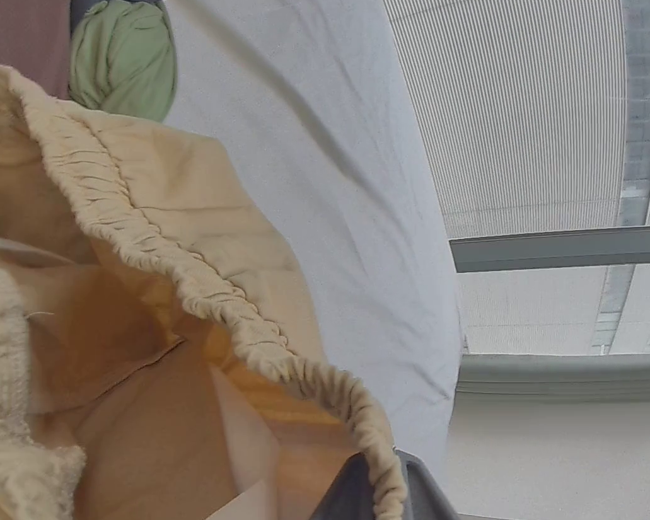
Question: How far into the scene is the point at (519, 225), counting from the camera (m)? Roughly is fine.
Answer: The depth is 1.27 meters.

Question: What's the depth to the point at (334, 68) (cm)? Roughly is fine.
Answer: The camera is 55 centimeters from the point at (334, 68).

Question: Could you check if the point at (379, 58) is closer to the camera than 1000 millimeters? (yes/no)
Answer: Yes

